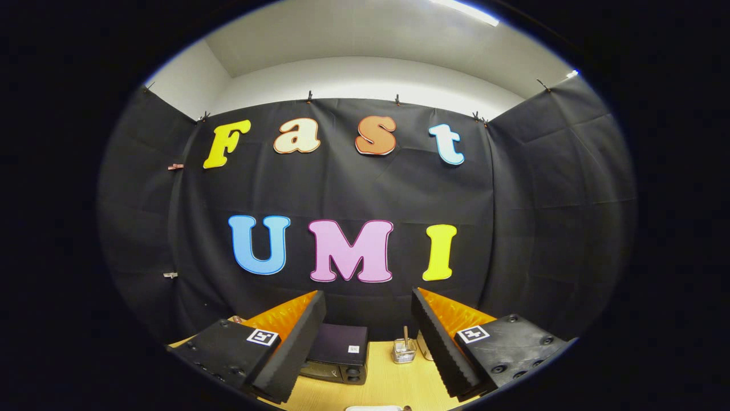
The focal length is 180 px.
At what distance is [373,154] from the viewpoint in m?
0.808

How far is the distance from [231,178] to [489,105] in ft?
5.882

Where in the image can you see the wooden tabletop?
[393, 382]

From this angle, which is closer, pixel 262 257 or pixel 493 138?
pixel 262 257

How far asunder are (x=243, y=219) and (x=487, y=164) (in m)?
1.322

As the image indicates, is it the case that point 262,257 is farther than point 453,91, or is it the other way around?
point 453,91

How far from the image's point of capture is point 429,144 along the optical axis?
837mm

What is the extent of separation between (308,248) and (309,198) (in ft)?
0.788

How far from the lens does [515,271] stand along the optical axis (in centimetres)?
68.9

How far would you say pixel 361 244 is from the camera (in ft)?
2.443

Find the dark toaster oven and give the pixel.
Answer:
[338,354]

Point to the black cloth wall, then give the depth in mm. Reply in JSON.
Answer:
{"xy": [353, 194], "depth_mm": 772}

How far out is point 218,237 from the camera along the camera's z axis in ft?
2.251

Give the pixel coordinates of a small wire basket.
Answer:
(404, 351)

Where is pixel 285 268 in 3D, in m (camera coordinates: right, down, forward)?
(-0.374, 0.303, 0.708)

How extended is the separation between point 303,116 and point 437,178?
77.9cm

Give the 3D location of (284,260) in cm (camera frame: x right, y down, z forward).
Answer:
(-37.4, 26.4, 71.4)

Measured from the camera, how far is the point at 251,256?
2.295 ft

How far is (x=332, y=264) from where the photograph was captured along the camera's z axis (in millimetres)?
730

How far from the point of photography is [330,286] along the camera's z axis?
71.2cm
